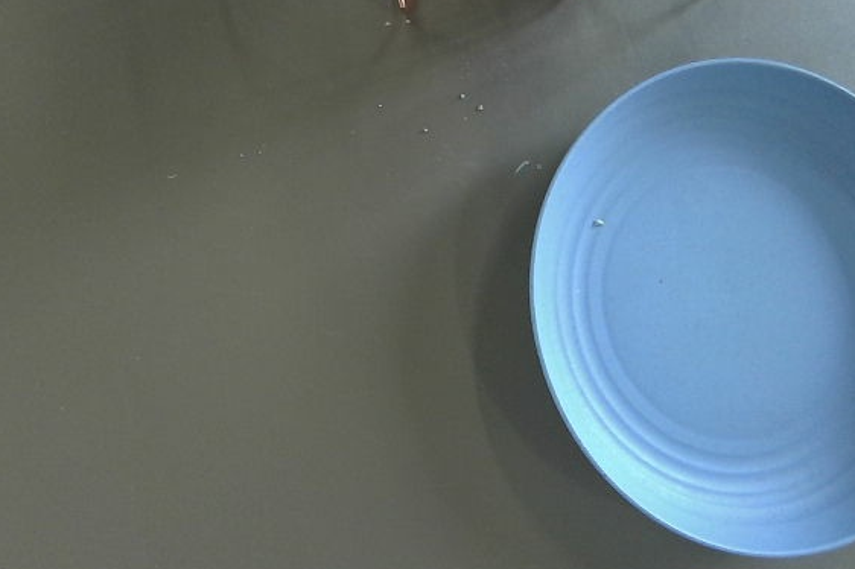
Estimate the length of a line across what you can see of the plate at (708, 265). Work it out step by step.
Actual size ≈ 22.0 cm
Opposite edges: (708, 61), (708, 543)
Size in pixels = 543 - 61 = 482 px
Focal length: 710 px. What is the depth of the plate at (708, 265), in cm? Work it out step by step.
Distance = focal length * actual size / size in pixels = 710 * 22.0 / 482 = 32.4 cm
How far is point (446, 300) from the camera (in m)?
0.333
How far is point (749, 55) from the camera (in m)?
0.374
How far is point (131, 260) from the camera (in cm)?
31.3
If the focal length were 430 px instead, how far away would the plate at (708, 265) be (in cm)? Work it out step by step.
Distance = focal length * actual size / size in pixels = 430 * 22.0 / 482 = 19.6 cm
